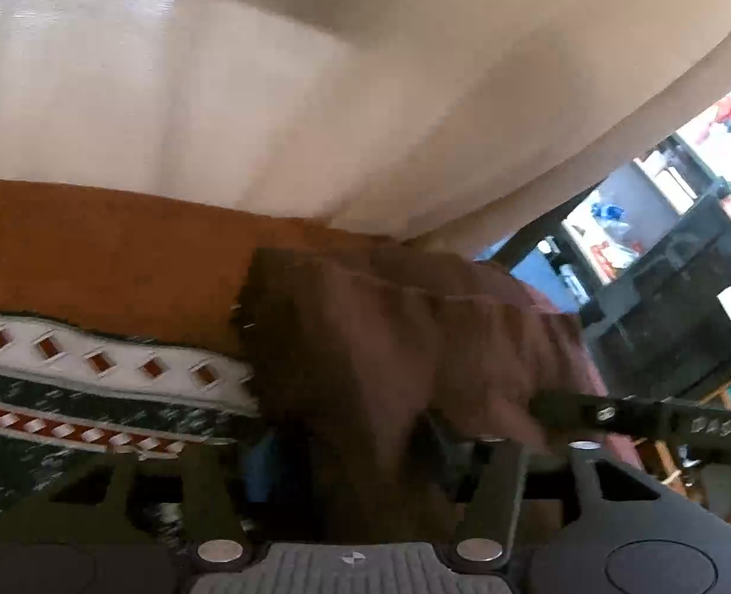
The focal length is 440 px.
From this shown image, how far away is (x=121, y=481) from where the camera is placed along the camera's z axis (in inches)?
2.81

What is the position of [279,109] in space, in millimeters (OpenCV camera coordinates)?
(-43, -96, 206)

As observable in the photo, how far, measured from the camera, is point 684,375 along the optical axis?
1152 millimetres

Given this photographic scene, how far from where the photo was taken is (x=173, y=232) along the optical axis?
0.646ft

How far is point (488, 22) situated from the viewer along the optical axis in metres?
0.175

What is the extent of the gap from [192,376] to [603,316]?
157.8cm

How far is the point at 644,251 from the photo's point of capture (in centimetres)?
132.8

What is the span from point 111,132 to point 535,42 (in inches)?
8.49

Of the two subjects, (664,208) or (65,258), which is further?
(664,208)

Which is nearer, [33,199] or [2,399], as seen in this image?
[2,399]

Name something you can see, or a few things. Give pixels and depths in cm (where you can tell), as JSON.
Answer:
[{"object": "patterned blanket", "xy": [36, 389], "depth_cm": 11.0}, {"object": "folded dark brown garment", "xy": [379, 353]}]

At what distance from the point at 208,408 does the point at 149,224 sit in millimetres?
100

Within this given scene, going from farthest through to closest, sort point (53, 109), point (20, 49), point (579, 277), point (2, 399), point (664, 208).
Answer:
point (579, 277) > point (664, 208) > point (53, 109) > point (20, 49) > point (2, 399)

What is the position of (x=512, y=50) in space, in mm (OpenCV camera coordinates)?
(75, -124, 188)

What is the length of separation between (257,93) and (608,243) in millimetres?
1585

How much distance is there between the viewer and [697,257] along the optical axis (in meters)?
1.142

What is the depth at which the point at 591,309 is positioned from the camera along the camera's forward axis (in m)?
1.456

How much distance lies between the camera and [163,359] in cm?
14.6
